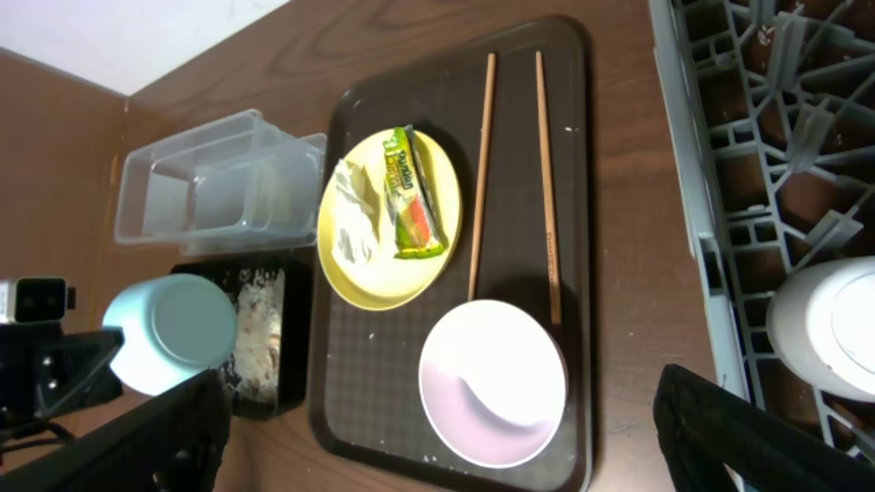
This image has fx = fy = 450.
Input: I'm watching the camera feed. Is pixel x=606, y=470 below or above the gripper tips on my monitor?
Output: below
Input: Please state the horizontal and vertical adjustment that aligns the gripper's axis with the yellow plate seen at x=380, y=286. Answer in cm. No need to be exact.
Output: 6 cm to the left; 16 cm down
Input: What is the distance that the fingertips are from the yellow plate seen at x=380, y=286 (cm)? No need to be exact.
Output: 36 cm
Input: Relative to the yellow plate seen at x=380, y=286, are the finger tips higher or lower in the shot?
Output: lower
